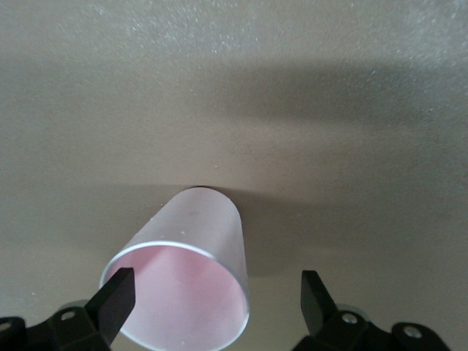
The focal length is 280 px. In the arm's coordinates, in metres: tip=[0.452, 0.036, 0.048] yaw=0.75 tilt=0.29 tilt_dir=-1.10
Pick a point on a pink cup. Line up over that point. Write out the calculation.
Pink cup: at (191, 281)
Spot straight below the gripper: (228, 231)
Gap right in the picture ≈ -0.021 m
Gap up in the picture ≈ -0.017 m
Picture right, in the arm's axes = (cos(yaw), sin(yaw)) = (cos(0.75), sin(0.75)) = (0.732, 0.682)
Picture up, in the arm's axes = (-sin(yaw), cos(yaw)) = (-0.682, 0.732)
Move = gap right × picture right + gap up × picture up = -0.021 × (0.732, 0.682) + (-0.017) × (-0.682, 0.732) = (-0.004, -0.027) m
Goal = tip + move = (0.452, 0.036) + (-0.004, -0.027) = (0.448, 0.009) m
Length of the move = √((-0.004)² + (-0.027)²) = 0.027 m
Lined up before the move (within 0.02 m)? 0.027 ≥ 0.02, so no
